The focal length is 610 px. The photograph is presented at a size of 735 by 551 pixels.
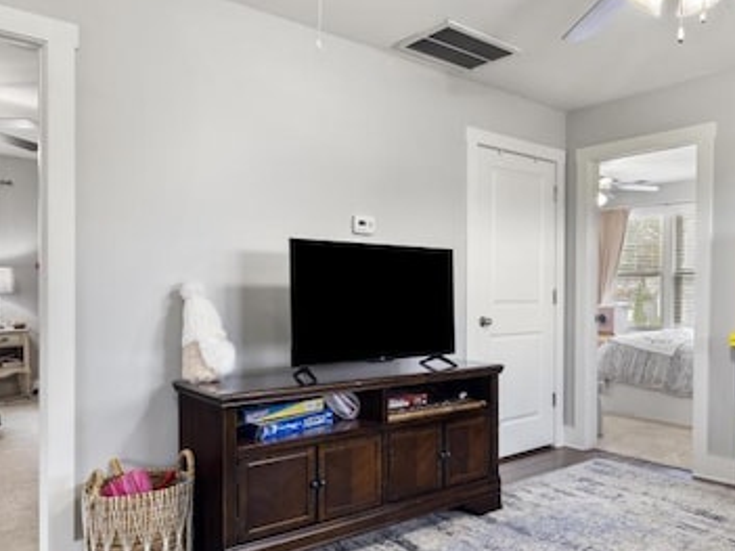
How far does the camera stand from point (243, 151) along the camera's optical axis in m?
3.01

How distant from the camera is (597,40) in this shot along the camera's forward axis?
126 inches

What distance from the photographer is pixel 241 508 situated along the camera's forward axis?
7.81 feet

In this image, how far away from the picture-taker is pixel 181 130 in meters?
2.84

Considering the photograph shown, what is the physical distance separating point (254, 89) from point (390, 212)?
3.25 ft

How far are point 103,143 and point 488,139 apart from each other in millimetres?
2340

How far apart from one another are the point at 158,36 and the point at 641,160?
4.68m

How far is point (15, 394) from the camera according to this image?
20.8 ft

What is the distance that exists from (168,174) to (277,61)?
31.9 inches

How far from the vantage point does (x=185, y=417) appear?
267cm

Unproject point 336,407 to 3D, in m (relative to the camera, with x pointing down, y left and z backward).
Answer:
(0.61, 0.13, -2.85)

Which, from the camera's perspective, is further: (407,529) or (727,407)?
(727,407)

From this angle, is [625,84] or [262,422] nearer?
[262,422]

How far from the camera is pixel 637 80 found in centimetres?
376

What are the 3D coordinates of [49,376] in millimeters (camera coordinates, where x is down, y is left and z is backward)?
(389, 1206, -2491)

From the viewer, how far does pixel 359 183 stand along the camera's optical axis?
3.41 meters

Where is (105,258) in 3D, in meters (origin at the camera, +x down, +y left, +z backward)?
(-0.06, 1.05, -2.64)

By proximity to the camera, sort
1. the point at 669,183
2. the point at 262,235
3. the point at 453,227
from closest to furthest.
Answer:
1. the point at 262,235
2. the point at 453,227
3. the point at 669,183

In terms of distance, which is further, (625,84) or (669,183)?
(669,183)

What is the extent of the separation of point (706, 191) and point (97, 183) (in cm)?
335

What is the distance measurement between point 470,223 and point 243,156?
1552 millimetres

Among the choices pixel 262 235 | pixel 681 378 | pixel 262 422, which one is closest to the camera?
pixel 262 422

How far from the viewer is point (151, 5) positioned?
2.77 m
